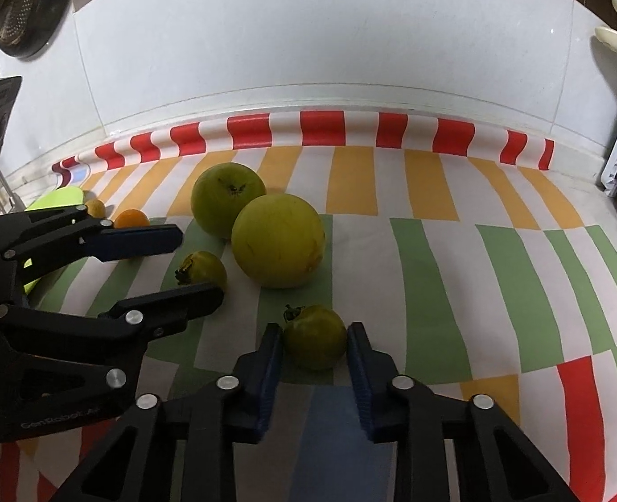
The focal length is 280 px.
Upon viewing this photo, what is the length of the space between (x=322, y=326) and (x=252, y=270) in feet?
0.15

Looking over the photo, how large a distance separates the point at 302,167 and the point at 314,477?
0.23 m

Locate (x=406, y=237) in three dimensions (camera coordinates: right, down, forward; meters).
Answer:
(0.065, -0.009, 0.175)

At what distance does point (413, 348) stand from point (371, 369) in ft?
0.17

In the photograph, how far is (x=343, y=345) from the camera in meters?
0.11

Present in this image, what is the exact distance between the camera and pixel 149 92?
0.814ft

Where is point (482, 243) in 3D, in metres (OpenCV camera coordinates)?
(0.123, -0.006, 0.167)

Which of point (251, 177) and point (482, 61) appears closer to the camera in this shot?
point (251, 177)

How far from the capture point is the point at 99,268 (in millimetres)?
175

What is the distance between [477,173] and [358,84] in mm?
149

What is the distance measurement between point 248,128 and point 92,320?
23.8cm

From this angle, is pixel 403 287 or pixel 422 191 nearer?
pixel 403 287

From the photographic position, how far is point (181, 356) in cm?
12.7

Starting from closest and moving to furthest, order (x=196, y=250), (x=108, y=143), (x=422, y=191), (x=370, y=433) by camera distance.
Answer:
(x=370, y=433) < (x=196, y=250) < (x=422, y=191) < (x=108, y=143)

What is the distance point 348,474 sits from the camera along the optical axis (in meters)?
0.09

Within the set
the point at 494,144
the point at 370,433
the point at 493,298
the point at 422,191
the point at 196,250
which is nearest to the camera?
the point at 370,433

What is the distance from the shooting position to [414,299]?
14.3 cm

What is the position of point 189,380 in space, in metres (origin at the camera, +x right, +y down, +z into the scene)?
(-0.060, 0.064, 0.118)

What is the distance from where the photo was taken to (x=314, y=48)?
0.703 feet

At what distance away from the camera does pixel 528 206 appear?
7.55 inches

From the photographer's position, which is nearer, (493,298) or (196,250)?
(493,298)

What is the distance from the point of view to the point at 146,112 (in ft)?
0.88

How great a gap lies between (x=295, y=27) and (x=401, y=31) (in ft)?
0.33
